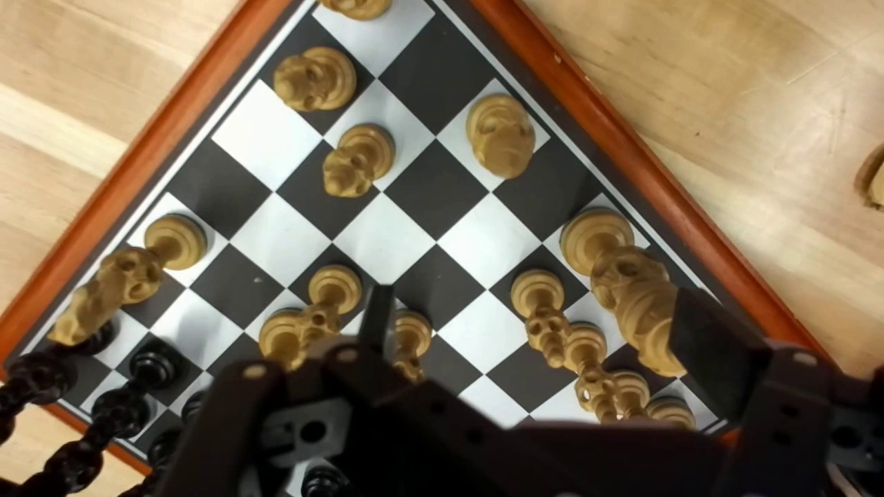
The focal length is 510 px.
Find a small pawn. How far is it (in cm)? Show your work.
Position in the image: (357, 163)
Opposite edges: (338, 143), (374, 180)
Apparent size = sqrt((374 - 338)**2 + (180 - 143)**2) = 52 px
Physical size ~ 2.1 cm
Depth = focal length * physical size / apparent size = 510 * 2.1 / 52 = 20.6 cm
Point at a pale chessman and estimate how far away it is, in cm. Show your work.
Position in the image: (127, 278)
Opposite edges: (48, 335), (198, 225)
Apparent size = sqrt((198 - 48)**2 + (335 - 225)**2) = 186 px
Physical size ~ 8.8 cm
Depth = focal length * physical size / apparent size = 510 * 8.8 / 186 = 24.1 cm
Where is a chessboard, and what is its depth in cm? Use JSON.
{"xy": [446, 228], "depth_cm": 26.6}
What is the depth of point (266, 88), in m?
0.243
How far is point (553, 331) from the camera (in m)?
0.226
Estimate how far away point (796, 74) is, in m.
0.252
